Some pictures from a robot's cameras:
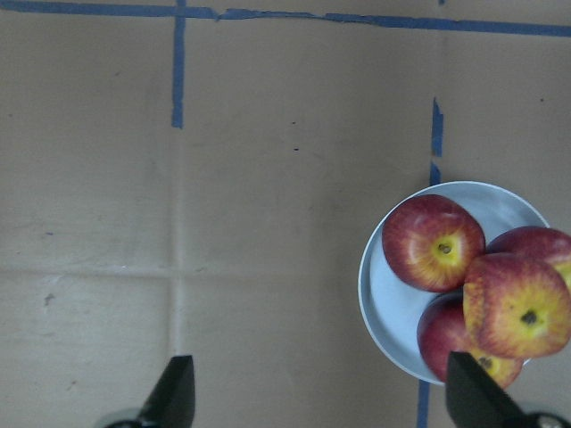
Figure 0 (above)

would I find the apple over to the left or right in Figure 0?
Right.
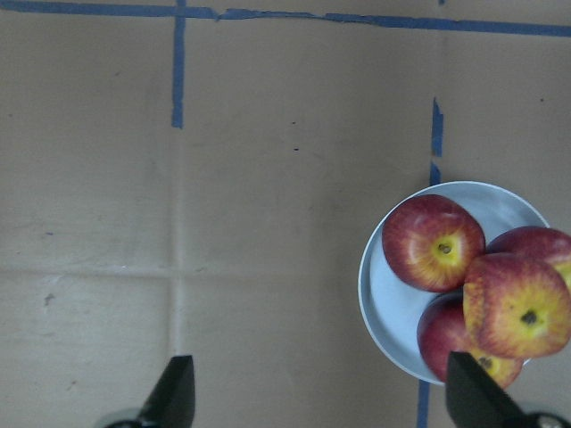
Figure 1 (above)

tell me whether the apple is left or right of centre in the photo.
Right.
